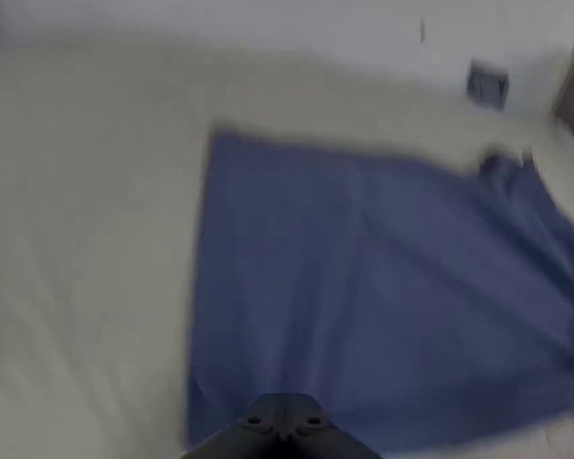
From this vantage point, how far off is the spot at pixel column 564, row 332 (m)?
About 0.362 metres

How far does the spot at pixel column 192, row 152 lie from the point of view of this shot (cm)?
About 50.6 centimetres

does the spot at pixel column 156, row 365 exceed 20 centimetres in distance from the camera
Yes

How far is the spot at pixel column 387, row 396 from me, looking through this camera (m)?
About 0.285 metres

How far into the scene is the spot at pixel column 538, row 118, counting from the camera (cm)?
About 110.6 centimetres

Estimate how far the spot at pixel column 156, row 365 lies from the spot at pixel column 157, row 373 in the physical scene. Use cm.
About 0.7 centimetres

